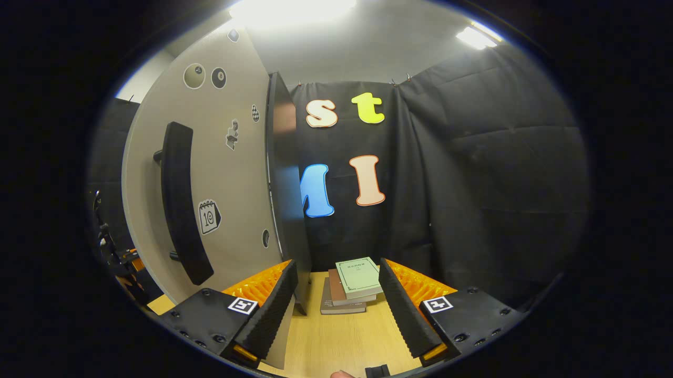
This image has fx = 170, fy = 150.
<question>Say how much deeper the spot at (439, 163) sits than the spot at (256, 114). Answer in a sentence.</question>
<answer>Taking the spot at (256, 114) as the reference, the spot at (439, 163) is farther away by 39.5cm.</answer>
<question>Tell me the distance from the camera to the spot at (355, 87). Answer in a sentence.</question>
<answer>The distance from the camera to the spot at (355, 87) is 83.5cm.</answer>
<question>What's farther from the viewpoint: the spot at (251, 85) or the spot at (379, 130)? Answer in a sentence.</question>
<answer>Ranking the spot at (251, 85) and the spot at (379, 130) by depth, the farther comes out as the spot at (379, 130).</answer>
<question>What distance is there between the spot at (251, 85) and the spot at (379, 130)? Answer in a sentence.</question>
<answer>Going straight from the spot at (251, 85) to the spot at (379, 130) covers 73.0cm.</answer>
